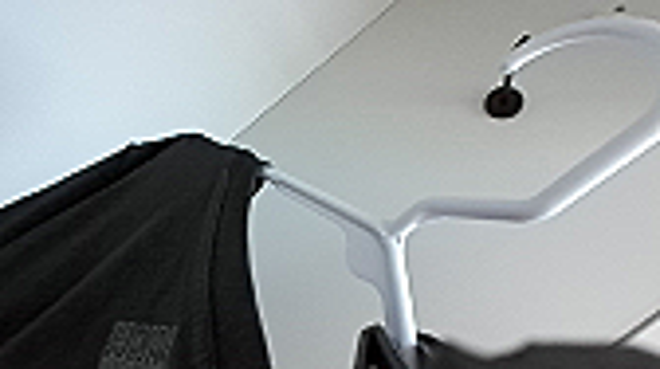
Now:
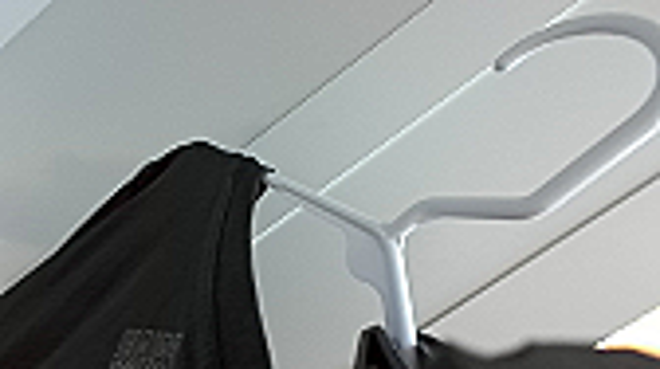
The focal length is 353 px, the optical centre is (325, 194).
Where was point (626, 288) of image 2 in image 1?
out of view
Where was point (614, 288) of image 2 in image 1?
out of view
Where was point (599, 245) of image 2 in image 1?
out of view
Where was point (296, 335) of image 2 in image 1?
out of view
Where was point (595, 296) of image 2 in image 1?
out of view
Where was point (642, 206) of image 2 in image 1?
out of view
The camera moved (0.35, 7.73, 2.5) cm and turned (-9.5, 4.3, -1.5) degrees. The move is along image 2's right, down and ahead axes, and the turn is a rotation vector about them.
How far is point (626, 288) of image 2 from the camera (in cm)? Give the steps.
In image 1: out of view, so can't triangulate
Estimated depth ~ 32.6 cm
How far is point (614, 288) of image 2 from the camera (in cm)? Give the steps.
In image 1: out of view, so can't triangulate
Estimated depth ~ 32.8 cm
